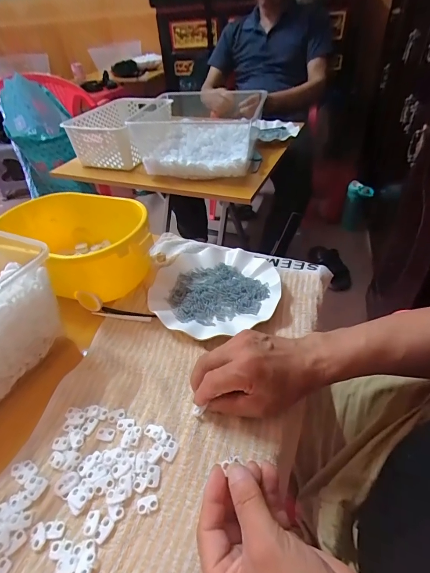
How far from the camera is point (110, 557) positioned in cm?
26.5

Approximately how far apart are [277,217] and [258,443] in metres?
1.34

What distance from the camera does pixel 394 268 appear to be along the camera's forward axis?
4.117 feet

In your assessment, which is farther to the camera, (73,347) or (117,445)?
(73,347)

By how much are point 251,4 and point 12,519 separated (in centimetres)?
172.9

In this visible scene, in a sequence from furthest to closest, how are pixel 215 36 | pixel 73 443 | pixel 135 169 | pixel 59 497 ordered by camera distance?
1. pixel 215 36
2. pixel 135 169
3. pixel 73 443
4. pixel 59 497

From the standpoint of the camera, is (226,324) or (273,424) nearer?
(273,424)

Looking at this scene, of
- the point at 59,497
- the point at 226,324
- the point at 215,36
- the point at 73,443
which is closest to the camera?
the point at 59,497

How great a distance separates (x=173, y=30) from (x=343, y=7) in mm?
761

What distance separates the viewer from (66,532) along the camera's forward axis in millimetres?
279

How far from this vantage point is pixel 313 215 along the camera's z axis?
1.53 m

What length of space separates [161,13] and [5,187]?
1312mm

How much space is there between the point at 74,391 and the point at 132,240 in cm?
20.2

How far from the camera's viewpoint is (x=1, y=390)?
0.36m

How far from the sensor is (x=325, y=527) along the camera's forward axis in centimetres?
31.7

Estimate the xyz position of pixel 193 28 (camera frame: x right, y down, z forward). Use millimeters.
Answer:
(-98, -1161, 1466)

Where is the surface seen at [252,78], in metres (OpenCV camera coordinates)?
(0.153, -0.860, 1.345)

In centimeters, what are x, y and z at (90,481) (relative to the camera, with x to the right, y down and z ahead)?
(-11.6, 18.2, 30.3)

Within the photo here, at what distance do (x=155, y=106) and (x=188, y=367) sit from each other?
2.885 ft

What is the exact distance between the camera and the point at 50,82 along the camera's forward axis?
1269 millimetres

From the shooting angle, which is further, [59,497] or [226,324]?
[226,324]

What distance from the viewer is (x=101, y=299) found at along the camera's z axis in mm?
471

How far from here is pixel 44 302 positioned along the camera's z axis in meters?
0.38
